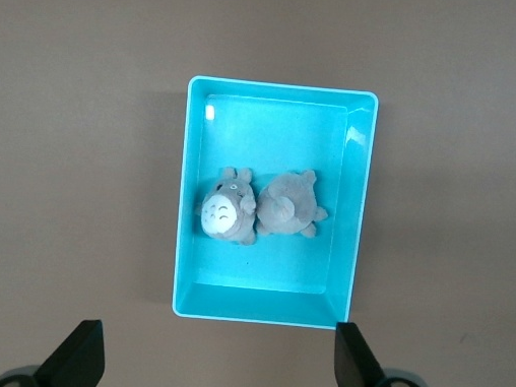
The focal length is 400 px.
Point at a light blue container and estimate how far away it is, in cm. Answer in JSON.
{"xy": [273, 130], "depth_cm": 60.3}
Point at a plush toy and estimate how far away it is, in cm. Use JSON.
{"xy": [286, 209], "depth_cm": 51.9}
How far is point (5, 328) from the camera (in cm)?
64.5
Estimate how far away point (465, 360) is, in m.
0.659
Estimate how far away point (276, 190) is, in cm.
54.3
